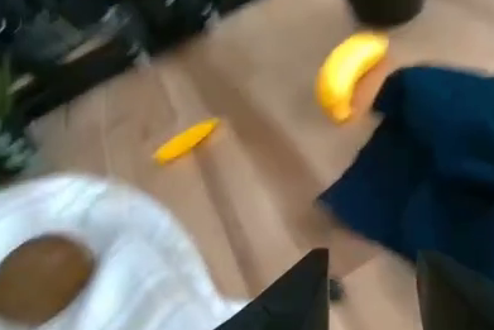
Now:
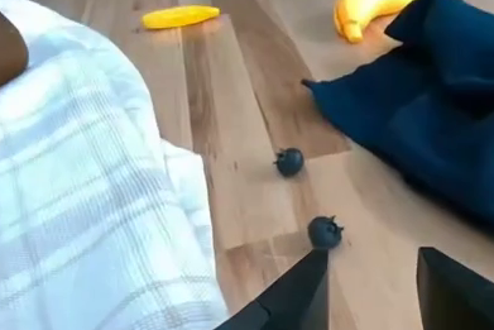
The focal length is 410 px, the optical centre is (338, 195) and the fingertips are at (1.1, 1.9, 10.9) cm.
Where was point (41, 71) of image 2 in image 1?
[108, 269]
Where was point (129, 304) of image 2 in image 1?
out of view
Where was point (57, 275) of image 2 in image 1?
out of view
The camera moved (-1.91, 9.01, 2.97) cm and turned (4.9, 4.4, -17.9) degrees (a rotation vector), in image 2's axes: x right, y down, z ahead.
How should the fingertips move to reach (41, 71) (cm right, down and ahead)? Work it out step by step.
Match in image 1: (108, 269)
Lens distortion: small
Without the rotation = (108, 269) rotated by (-4.9, -4.4, 17.9) degrees = (44, 225)
Shift in y = 225 − 71 = 154 px
Pixels from centre = 225 − 195 = 30 px
Depth = (focal length × move down − pixels from centre × move ahead) / shift = (410 × 9.01 − 30 × 2.97) / 154 = (3694.1 − 89.1) / 154 = 3605 / 154 = 23.4 cm
Right of the camera ≈ -17.2 cm
Down from the camera ≈ -7.2 cm
From the fingertips = (right, down, depth) − fingertips = (-17.2, -7.2, 23.4) − (1.1, 1.9, 10.9) = (-18.3, -9.1, 12.5) cm
Would closing now pinch that exact spot? no
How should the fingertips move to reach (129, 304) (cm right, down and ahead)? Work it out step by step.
Match in image 1: out of view, so can't triangulate
Estimated depth ≈ 14.1 cm
Right of the camera = (x − centre x) × depth / focal length = (129 − 338) × 14.1 / 410 = -7.2 cm
Down from the camera = (y − centre y) × depth / focal length = (304 − 195) × 14.1 / 410 = 3.7 cm
From the fingertips = (right, down, depth) − fingertips = (-7.2, 3.7, 14.1) − (1.1, 1.9, 10.9) = (-8.3, 1.8, 3.2) cm
Would closing now pinch that exact spot? no
